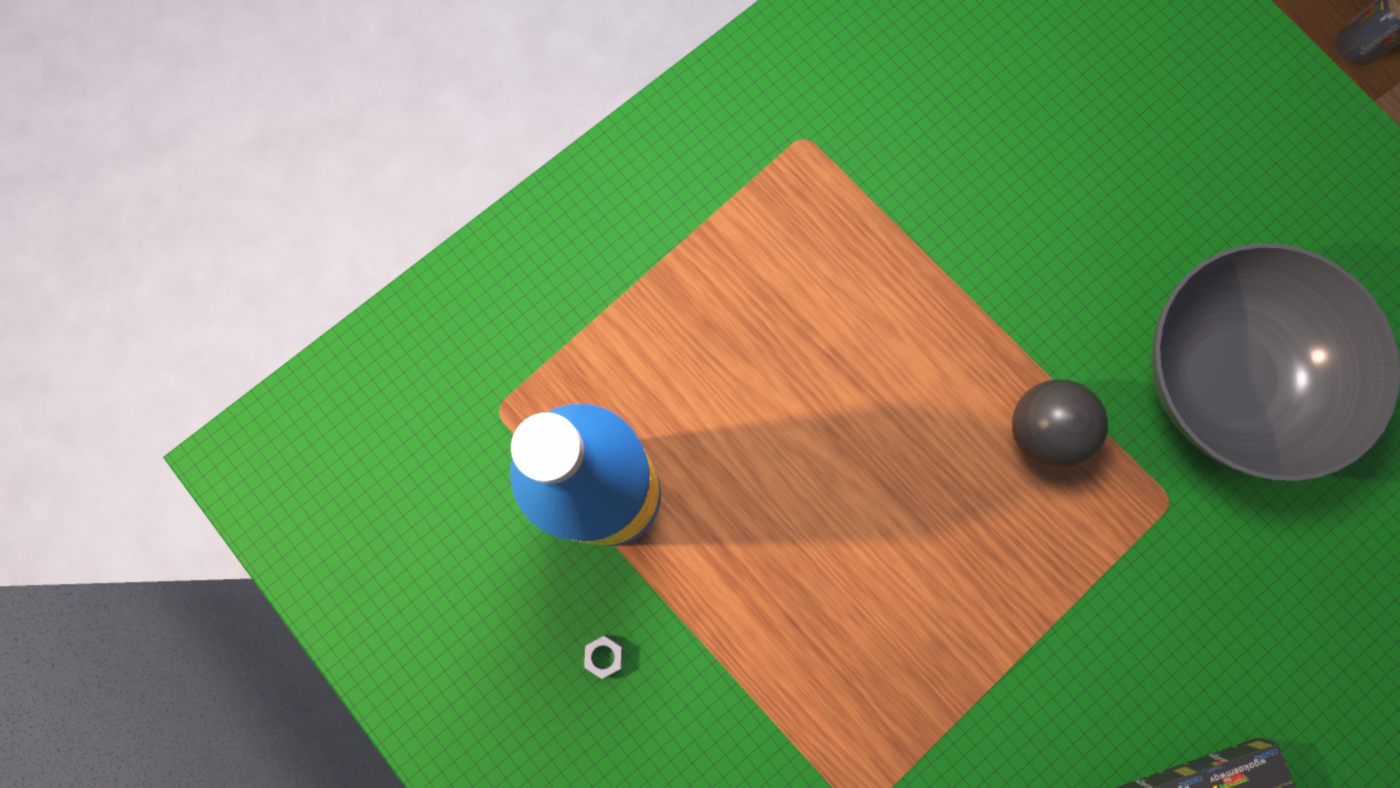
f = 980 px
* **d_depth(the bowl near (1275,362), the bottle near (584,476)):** 10.4 inches
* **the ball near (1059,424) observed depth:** 26.5 inches
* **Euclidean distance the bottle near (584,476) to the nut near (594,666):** 10.6 inches
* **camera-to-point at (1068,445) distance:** 26.6 inches
